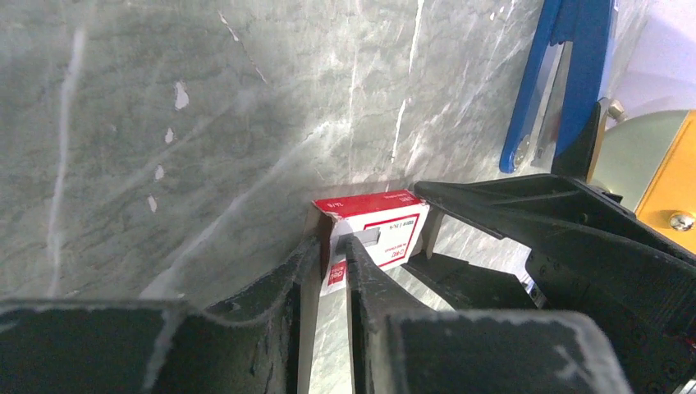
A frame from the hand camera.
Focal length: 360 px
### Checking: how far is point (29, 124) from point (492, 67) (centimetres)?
21.9 centimetres

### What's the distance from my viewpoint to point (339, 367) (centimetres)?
22.4 centimetres

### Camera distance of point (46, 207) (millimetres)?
80 millimetres

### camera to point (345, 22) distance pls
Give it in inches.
4.8 inches

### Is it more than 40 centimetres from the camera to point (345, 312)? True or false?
false

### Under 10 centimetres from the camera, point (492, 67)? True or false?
false

